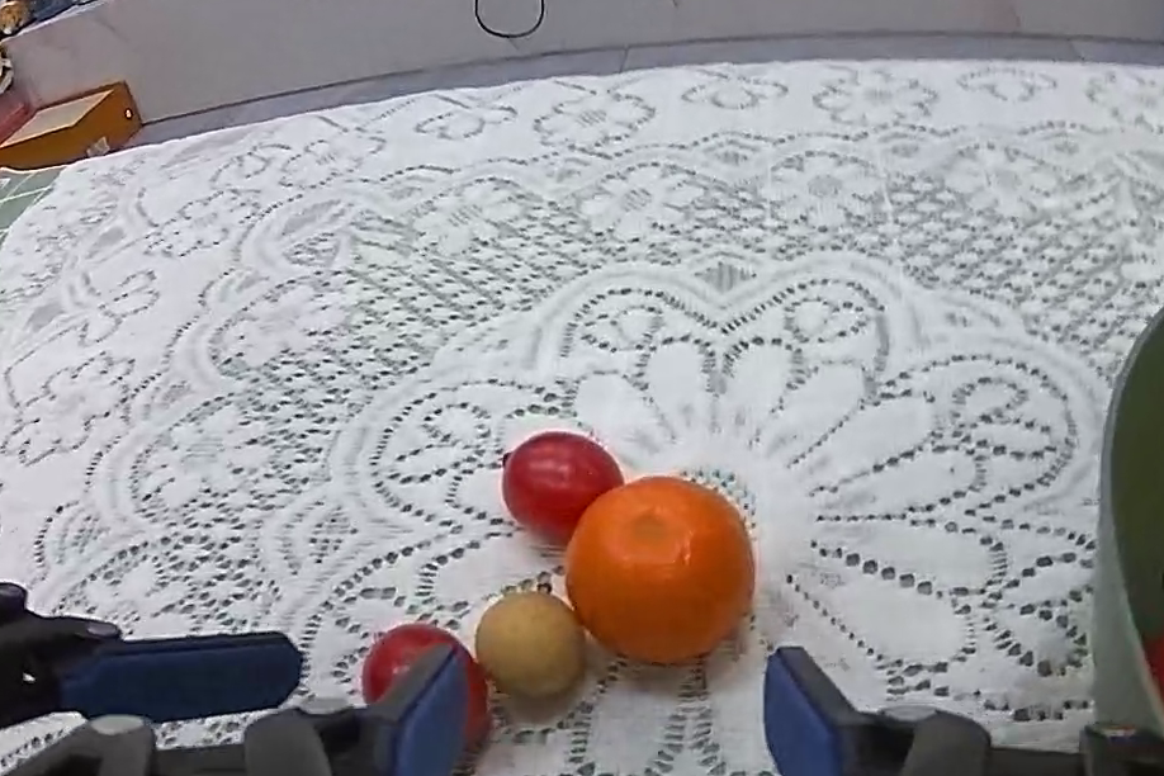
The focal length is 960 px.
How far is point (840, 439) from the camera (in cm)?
27.2
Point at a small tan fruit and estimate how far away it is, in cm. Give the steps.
Pixel: (530, 638)
Opposite edges: (529, 590), (529, 698)
Size in pixels = 698 - 590 = 108 px
Actual size: about 2.5 cm
Distance from the camera = focal length * actual size / size in pixels = 960 * 2.5 / 108 = 22.2 cm
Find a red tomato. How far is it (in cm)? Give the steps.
Pixel: (558, 472)
Opposite edges: (518, 520), (591, 441)
Size in pixels = sqrt((591 - 518)^2 + (520 - 441)^2) = 108 px
Actual size: about 2.8 cm
Distance from the camera = focal length * actual size / size in pixels = 960 * 2.8 / 108 = 24.9 cm
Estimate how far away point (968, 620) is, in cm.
22.0
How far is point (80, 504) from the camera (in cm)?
30.3
